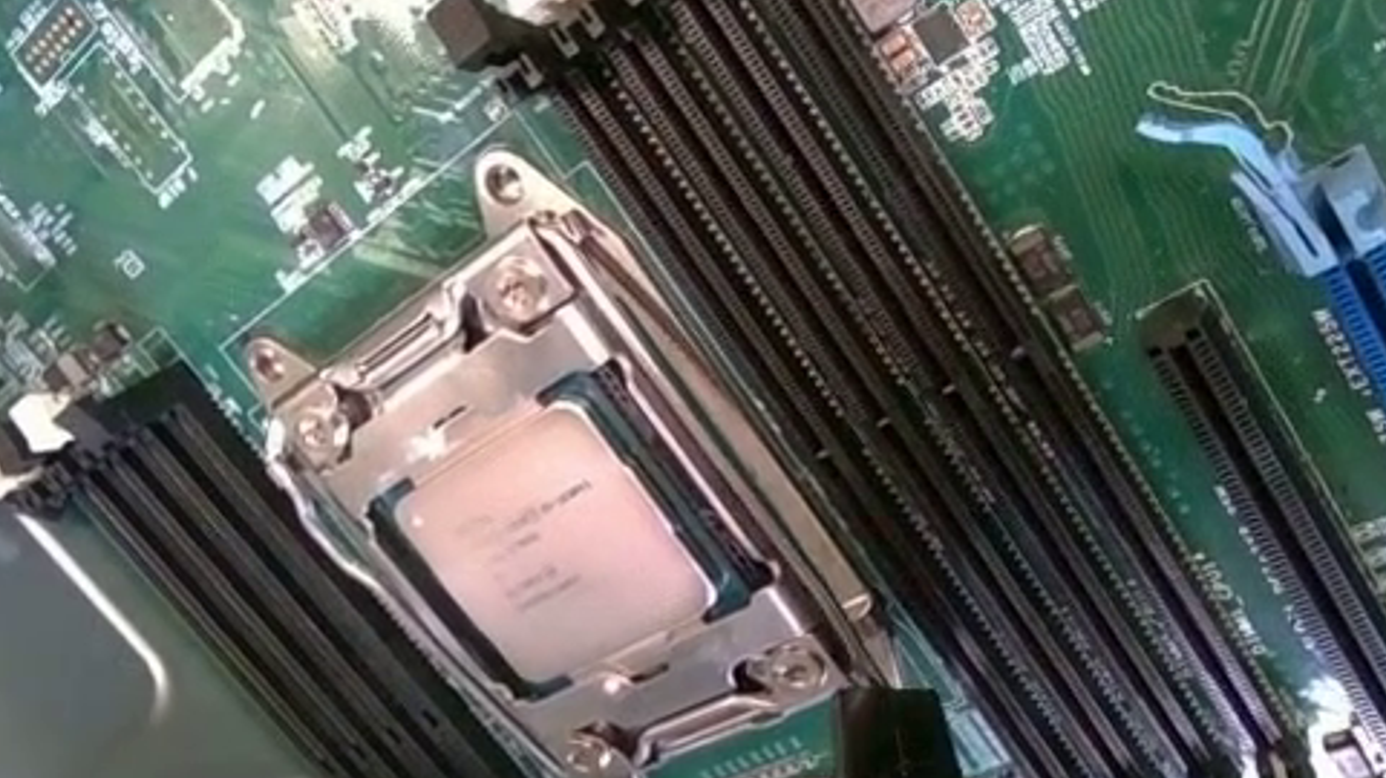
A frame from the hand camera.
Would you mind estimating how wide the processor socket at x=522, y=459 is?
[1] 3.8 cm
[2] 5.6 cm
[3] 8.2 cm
[3]
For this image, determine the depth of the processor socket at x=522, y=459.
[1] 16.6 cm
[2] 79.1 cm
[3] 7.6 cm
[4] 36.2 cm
[1]
